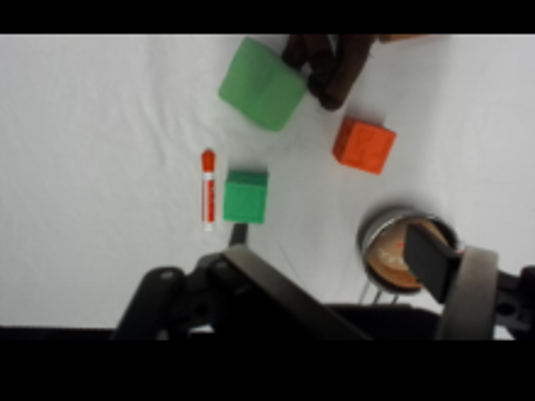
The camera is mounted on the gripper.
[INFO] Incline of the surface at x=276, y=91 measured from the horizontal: 37 deg
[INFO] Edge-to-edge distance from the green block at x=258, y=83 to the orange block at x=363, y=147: 0.059 metres
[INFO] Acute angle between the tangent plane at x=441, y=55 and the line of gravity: 90 deg
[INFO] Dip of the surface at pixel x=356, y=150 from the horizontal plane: 7 deg
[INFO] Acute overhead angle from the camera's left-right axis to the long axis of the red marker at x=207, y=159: 85 deg
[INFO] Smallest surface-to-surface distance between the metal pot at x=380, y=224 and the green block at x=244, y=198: 0.146 metres
